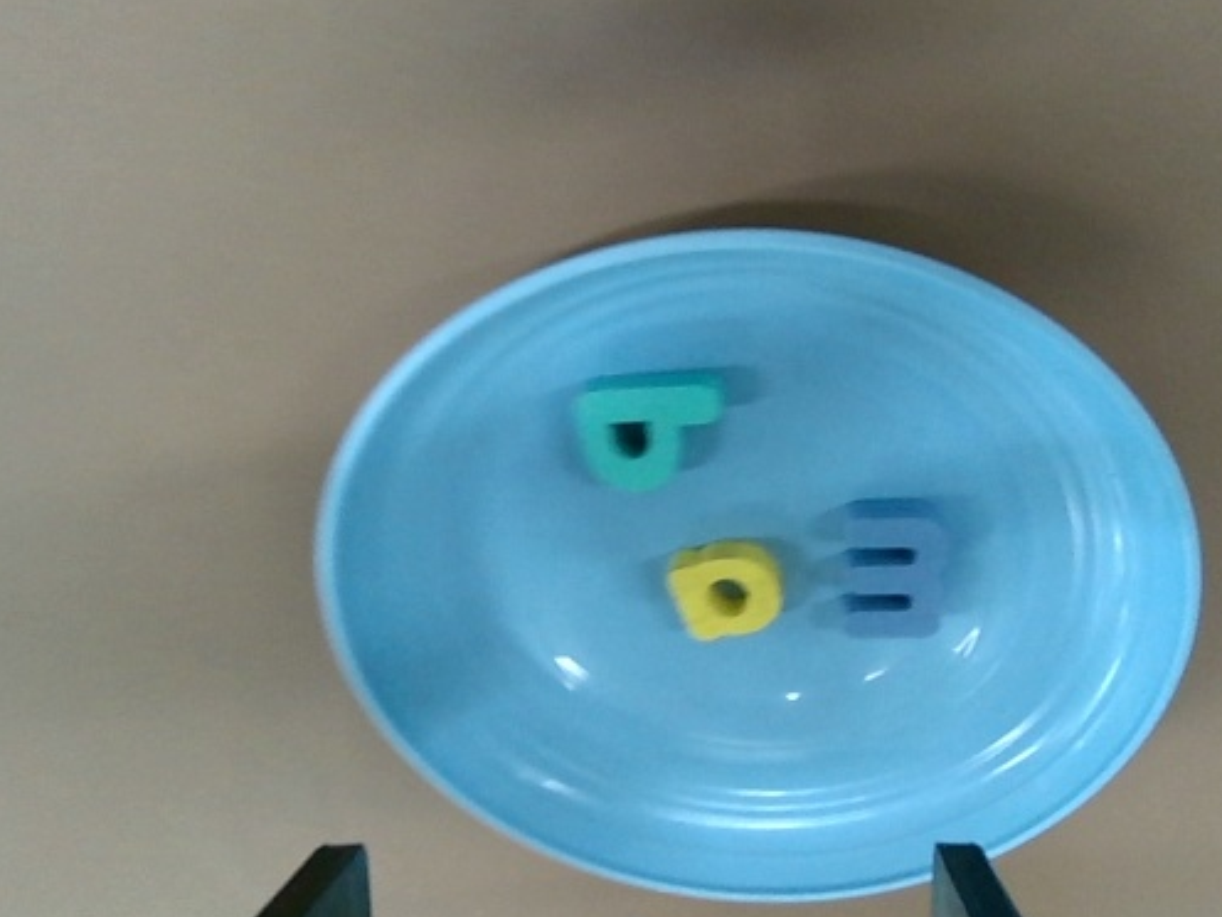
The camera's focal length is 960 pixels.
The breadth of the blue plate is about 19 cm.
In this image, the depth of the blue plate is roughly 26 cm.
